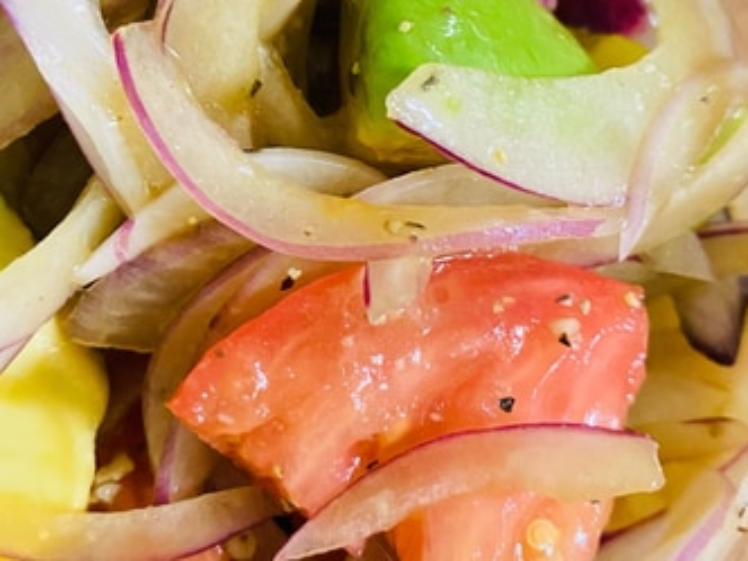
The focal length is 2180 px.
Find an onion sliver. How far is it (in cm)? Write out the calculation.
Location: (303, 206)
Opposite edges: (131, 102), (595, 233)
Size in pixels = sqrt((595 - 131)^2 + (233 - 102)^2) = 482 px
Physical size: about 4.7 cm
Depth = focal length * physical size / size in pixels = 2180 * 4.7 / 482 = 21.3 cm
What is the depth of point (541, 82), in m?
0.221
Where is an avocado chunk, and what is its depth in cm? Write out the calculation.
Location: (431, 19)
Opposite edges: (341, 7), (577, 41)
Size in pixels = sqrt((577 - 341)^2 + (41 - 7)^2) = 238 px
Physical size: about 2.4 cm
Depth = focal length * physical size / size in pixels = 2180 * 2.4 / 238 = 22.0 cm
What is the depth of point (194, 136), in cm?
21.5
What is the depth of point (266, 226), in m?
0.214
